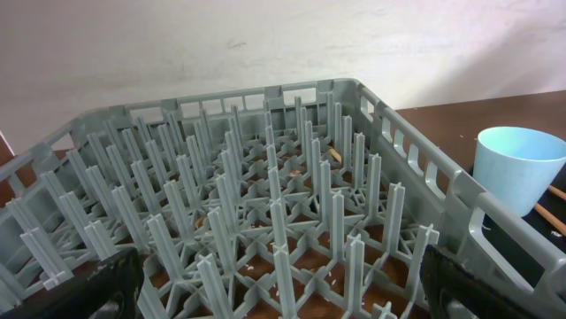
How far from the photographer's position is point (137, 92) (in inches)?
22.88

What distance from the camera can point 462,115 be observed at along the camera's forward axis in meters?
0.578

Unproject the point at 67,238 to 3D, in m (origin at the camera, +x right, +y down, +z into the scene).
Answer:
(-0.264, 0.096, 0.346)

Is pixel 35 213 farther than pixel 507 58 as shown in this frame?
No

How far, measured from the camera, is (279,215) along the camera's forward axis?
0.264 meters

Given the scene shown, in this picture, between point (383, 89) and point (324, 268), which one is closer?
point (324, 268)

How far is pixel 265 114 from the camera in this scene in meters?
0.512

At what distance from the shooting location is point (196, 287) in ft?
0.885

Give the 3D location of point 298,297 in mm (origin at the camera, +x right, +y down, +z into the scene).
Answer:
(13, 123, 256)

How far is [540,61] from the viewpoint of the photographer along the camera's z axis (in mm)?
608

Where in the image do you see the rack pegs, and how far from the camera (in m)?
[277,209], 0.262 m

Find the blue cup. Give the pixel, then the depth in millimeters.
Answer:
[523, 169], 279 millimeters

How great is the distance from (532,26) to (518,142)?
0.419m

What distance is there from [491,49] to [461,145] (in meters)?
0.269

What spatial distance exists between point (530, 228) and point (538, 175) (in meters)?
0.136

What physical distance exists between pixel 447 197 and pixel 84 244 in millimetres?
404

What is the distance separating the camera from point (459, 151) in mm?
459

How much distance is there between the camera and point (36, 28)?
0.514 m
